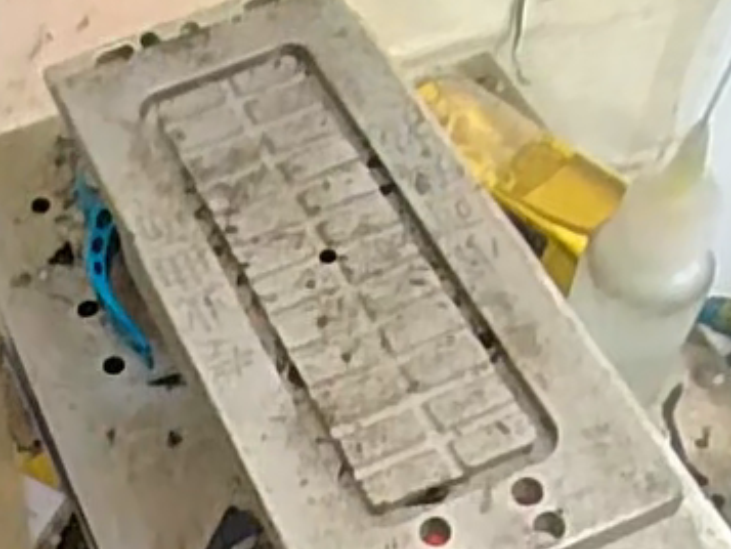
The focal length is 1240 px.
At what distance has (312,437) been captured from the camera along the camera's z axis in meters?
0.248

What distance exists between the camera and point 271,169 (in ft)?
0.946

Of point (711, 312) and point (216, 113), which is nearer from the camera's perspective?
point (216, 113)

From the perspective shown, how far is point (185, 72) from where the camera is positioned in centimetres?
30.6

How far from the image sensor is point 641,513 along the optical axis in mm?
240

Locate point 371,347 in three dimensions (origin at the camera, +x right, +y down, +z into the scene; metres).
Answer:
(0.001, 0.015, 0.260)

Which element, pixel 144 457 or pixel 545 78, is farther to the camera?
pixel 545 78

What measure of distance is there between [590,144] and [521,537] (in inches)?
18.33

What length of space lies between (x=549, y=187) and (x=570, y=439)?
0.600ft

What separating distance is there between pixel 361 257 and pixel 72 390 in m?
0.091

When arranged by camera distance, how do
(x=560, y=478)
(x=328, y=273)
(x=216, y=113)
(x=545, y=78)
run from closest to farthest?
(x=560, y=478) → (x=328, y=273) → (x=216, y=113) → (x=545, y=78)

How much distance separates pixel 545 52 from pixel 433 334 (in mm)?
356

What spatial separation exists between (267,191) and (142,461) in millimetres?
75

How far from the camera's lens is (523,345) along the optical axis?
0.261m

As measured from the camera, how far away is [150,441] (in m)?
0.306

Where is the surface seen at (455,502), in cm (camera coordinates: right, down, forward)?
(1.7, 4.4, 23.9)

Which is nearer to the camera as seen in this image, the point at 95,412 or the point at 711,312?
the point at 95,412

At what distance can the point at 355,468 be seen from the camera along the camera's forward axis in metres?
0.244

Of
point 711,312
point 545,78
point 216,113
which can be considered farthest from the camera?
point 545,78

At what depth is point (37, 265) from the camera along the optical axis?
33.6 cm

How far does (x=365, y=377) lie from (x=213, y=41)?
0.103 m

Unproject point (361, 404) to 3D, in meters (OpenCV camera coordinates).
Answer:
(-0.001, 0.026, 0.252)

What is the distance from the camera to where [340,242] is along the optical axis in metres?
0.276
